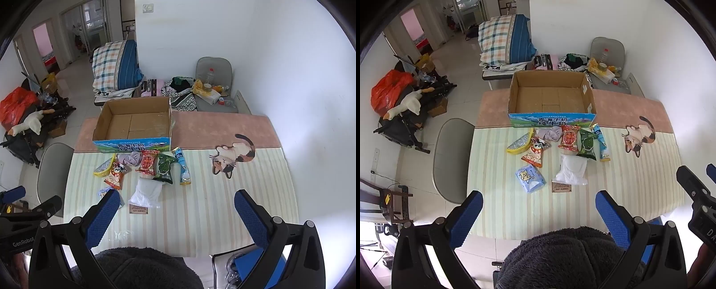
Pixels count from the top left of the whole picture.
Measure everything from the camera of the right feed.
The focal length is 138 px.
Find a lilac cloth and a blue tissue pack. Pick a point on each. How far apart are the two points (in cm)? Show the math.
Lilac cloth: pixel (550, 134), depth ≈ 51.7 cm
Blue tissue pack: pixel (530, 179), depth ≈ 48.0 cm
Difference across the image ≈ 17.6 cm
Depth difference = 51.7 - 48.0 = 3.7 cm
Straight-line distance = √(difference across the image² + depth difference²) = √(17.6² + 3.7²) = 18.0 cm
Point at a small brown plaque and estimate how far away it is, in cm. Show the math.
Location: (561, 188)
Edge pixels: (551, 187), (571, 186)
Apparent span = √((571 - 551)² + (187 - 186)²) = 20 px
True span ≈ 7.4 cm
Depth = focal length × true span / apparent span = 138 × 7.4 / 20 = 51.1 cm
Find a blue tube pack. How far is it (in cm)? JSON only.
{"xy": [600, 142], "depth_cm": 53.4}
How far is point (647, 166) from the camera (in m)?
0.51
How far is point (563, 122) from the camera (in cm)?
52.4
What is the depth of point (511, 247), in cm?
100.4
